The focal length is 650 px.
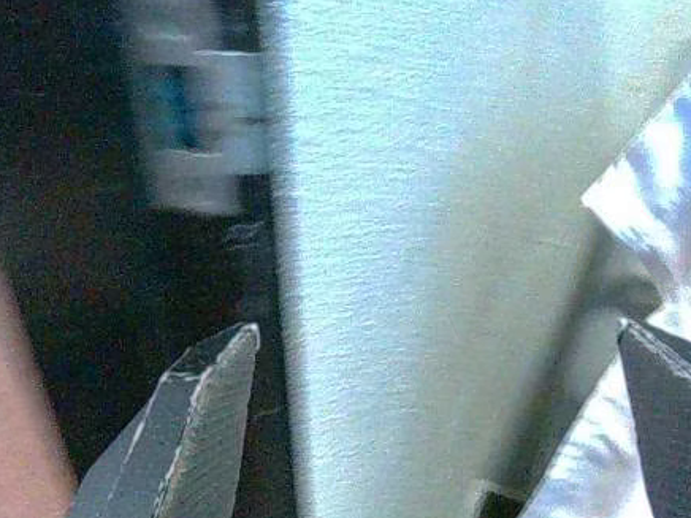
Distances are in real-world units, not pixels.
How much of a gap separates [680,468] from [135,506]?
70mm

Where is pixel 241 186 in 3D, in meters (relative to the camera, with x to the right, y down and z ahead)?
(-0.034, -0.024, 0.213)

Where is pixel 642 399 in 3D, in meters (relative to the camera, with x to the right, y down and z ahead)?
(0.047, 0.022, 0.103)

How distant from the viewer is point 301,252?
0.25m

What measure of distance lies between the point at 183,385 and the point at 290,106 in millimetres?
145

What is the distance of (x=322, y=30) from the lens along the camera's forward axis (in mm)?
216

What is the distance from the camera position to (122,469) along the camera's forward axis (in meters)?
0.07

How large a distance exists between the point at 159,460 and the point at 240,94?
14.5 cm

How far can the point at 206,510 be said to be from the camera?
0.08 m

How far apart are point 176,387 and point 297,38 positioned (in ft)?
0.49

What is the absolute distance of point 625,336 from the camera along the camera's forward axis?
11.0cm

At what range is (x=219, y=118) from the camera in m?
0.20

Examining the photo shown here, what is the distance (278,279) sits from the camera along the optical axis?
24.2cm

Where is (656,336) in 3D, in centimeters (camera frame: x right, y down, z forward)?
(4.9, 1.2, 10.2)

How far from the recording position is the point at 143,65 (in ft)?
0.62

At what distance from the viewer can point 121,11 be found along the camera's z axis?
18.1cm
